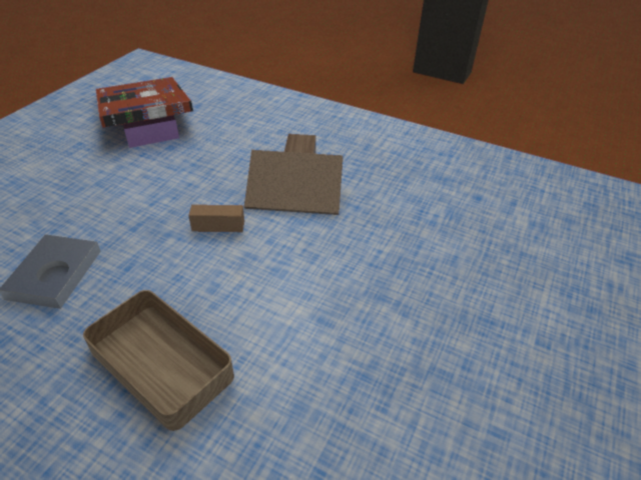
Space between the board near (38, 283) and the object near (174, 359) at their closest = 2.6 inches
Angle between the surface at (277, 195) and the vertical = 60 degrees
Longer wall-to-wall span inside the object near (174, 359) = 5.1 inches
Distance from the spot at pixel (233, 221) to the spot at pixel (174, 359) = 7.4 inches
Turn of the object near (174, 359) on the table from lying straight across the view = 40 degrees
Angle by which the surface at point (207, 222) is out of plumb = 0 degrees
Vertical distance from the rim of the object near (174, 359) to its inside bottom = 1.1 inches
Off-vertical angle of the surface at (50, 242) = 90 degrees
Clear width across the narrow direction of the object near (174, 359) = 2.9 inches
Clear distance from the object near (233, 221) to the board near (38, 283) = 4.2 inches
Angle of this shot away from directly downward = 46 degrees
